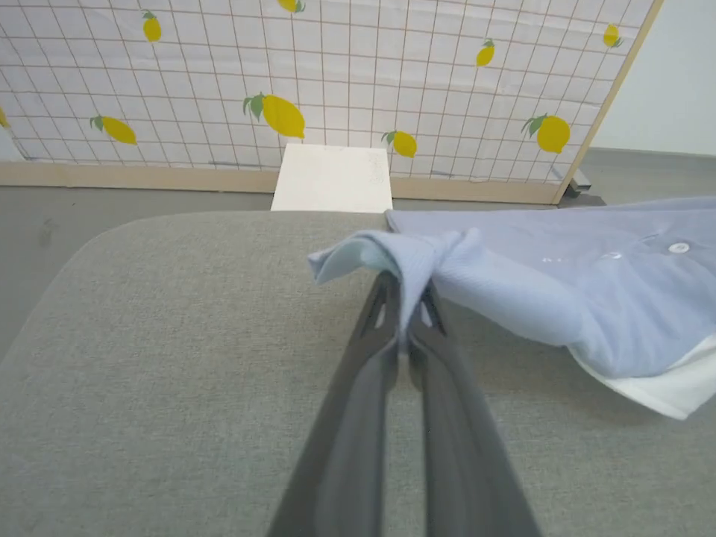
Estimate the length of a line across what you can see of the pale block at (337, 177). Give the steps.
True span ≈ 21.3 cm
Edge pixels: (278, 176), (389, 179)
Span in pixels = √((389 − 278)² + (179 − 176)²) = 111 px
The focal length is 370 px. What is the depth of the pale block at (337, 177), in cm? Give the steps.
Distance from the camera = focal length × true span / span in pixels = 370 × 21.3 / 111 = 71.0 cm
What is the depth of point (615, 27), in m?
0.640
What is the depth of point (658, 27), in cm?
80.3
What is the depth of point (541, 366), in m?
0.236
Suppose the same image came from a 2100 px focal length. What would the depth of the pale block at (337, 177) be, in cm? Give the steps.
Distance from the camera = focal length × true span / span in pixels = 2100 × 21.3 / 111 = 403.0 cm
